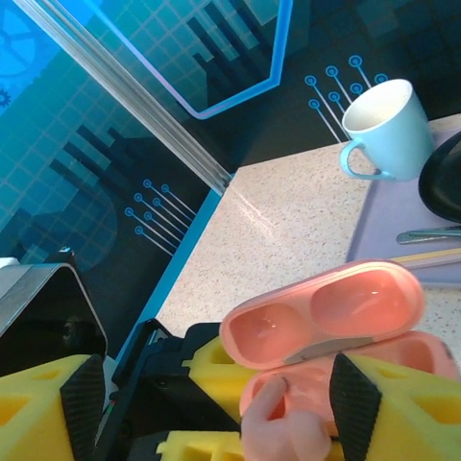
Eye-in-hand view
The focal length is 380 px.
Question: Please check if the pale-blue mug seen at (399, 151)'s width goes beyond 20 cm.
(A) Yes
(B) No
Answer: (B)

Question: Work out how far the lilac tray seen at (395, 210) is from the camera's viewpoint.
(A) 46.0 cm
(B) 147.3 cm
(C) 82.3 cm
(D) 25.7 cm
Answer: (A)

Question: distance from the lilac tray seen at (395, 210) to the pale-blue mug seen at (399, 151)?
(A) 7.2 cm
(B) 15.8 cm
Answer: (A)

